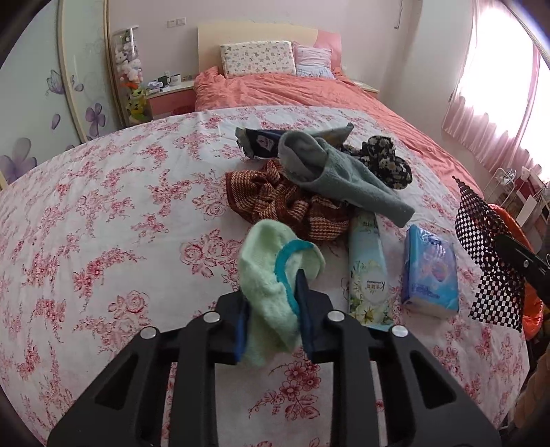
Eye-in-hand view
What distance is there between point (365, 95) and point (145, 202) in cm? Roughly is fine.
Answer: about 196 cm
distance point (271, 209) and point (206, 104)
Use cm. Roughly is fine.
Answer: about 123 cm
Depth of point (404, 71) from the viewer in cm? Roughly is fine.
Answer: about 195 cm
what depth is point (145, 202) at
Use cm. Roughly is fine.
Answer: about 17 cm
